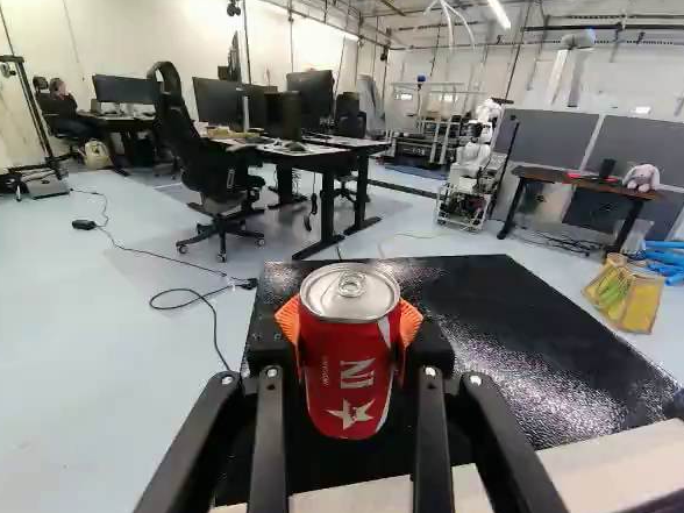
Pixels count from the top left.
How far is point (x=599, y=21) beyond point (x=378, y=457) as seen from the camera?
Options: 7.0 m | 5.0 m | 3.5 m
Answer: 5.0 m
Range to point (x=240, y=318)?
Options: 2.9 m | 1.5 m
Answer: 1.5 m
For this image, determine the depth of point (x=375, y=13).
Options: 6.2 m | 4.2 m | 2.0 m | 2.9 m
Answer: 6.2 m
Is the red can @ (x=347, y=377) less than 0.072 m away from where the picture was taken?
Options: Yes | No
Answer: No
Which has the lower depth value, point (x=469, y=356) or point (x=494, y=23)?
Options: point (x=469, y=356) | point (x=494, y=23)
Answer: point (x=469, y=356)
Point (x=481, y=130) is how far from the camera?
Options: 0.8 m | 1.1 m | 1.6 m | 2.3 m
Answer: 2.3 m
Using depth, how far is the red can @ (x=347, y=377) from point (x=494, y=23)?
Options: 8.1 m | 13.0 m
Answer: 8.1 m
